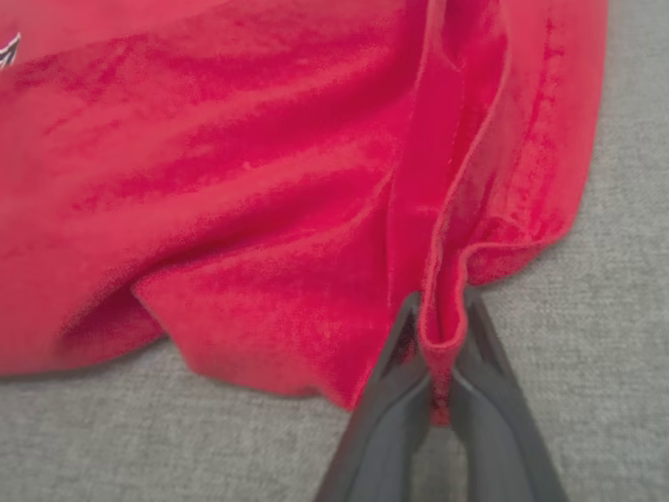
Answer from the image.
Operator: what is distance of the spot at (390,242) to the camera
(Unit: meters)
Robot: 0.100 m
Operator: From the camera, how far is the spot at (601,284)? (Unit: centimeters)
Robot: 9.0 cm
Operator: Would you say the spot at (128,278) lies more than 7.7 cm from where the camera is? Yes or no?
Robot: yes
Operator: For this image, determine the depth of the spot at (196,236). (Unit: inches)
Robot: 4.4 in
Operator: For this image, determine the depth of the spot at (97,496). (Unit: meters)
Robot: 0.100 m
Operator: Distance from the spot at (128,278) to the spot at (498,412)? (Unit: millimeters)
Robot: 83 mm
